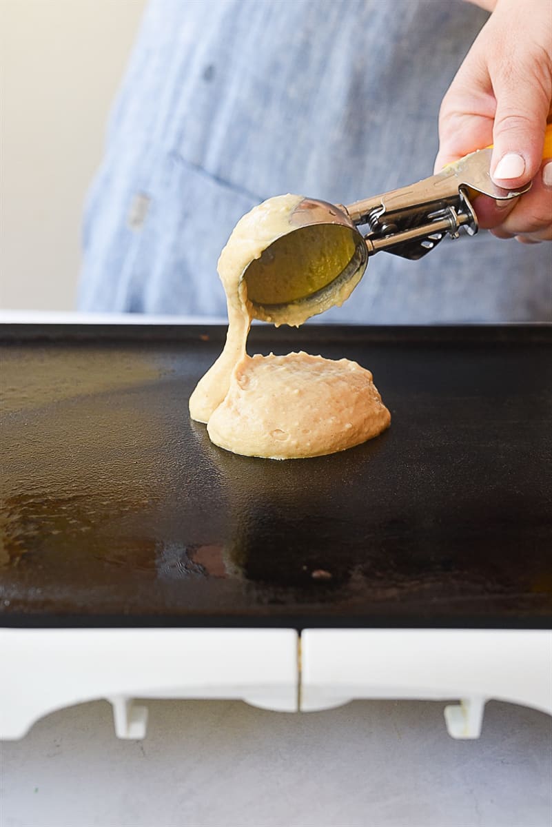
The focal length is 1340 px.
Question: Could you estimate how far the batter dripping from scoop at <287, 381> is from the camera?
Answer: 58.9 cm

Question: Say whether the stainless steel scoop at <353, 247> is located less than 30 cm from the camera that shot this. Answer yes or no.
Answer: no

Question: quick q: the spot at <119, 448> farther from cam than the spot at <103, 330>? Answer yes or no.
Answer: no

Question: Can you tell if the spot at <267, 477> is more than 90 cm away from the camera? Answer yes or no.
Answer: no

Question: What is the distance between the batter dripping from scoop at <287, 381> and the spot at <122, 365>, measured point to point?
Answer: 12.2 cm

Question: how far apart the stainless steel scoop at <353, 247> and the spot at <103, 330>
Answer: 17.7 cm

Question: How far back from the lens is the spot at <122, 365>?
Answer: 67.7 cm

